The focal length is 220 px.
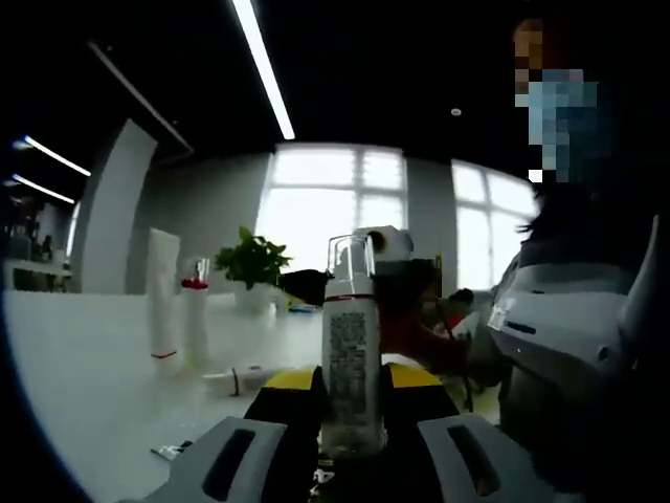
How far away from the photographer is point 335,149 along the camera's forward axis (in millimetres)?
2598

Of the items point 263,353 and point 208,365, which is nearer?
point 208,365

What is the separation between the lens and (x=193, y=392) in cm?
18.0

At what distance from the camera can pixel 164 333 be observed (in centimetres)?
19.7

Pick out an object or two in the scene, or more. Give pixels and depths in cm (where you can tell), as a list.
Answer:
- small white bottle [242, 379]: 22.2 cm
- tall white tube [162, 309]: 19.9 cm
- clear-capped bottle [351, 346]
- red collar [195, 284]: 27.3 cm
- potted plant [251, 268]: 90.9 cm
- white table [94, 356]

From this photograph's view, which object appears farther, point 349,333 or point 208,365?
point 208,365

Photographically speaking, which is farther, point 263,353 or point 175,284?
point 263,353

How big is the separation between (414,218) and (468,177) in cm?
108.5

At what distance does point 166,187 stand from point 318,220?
2503 mm

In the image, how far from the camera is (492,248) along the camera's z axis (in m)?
2.437

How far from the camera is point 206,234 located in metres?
2.338

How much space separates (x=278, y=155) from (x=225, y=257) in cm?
217.5

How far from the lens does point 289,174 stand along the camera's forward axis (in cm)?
254.1

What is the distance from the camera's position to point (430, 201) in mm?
2512

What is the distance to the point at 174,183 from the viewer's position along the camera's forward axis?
7.915 ft

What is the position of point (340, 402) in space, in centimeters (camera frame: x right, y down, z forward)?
(-0.3, 6.6, 9.1)

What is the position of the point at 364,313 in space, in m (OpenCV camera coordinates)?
(0.009, 0.024, 0.107)

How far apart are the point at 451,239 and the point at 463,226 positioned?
250 millimetres
